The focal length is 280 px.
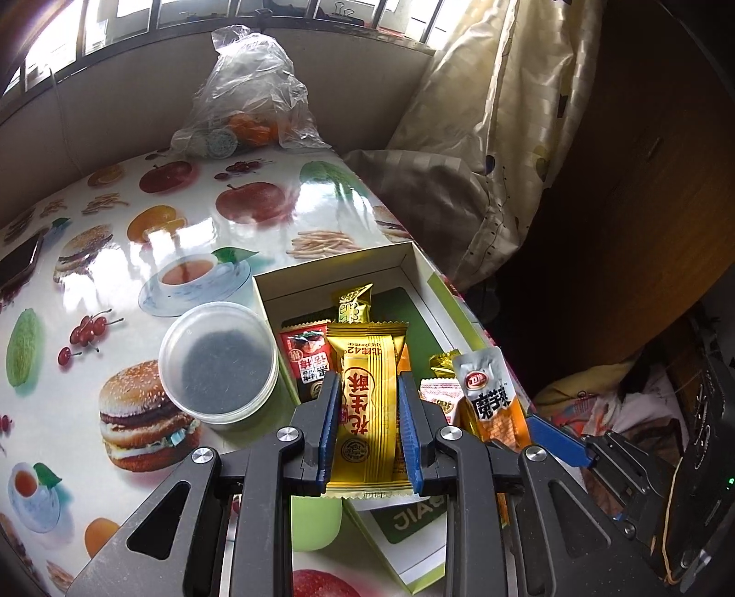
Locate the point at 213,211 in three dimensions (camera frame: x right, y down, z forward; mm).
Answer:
(-167, -107, 268)

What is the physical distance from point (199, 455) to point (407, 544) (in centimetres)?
16.5

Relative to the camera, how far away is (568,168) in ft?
1.76

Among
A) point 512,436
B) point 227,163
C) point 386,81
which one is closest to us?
point 512,436

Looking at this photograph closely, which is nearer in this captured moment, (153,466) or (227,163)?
(153,466)

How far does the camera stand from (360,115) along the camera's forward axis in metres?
0.52

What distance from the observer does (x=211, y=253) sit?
0.24m

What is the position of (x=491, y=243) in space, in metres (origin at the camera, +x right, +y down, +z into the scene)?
(0.265, -0.137, 0.542)

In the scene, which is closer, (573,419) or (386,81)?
(386,81)

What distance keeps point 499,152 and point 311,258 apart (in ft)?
1.41

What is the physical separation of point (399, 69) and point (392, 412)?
0.66 metres

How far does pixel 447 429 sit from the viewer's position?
0.264 ft

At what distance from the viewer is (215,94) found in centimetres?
24.9

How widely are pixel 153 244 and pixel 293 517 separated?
0.902ft

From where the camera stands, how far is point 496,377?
175 mm

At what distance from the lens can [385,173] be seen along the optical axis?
0.54 meters

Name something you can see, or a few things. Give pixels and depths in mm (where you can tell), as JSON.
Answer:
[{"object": "curtain", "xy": [483, 138], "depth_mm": 454}, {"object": "clear lid", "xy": [218, 368]}, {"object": "open white-and-green box", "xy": [416, 262], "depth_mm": 256}, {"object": "phone", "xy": [16, 267]}, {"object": "gold snack bar", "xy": [368, 404], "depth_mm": 111}]

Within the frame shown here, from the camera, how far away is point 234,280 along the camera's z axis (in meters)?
0.23
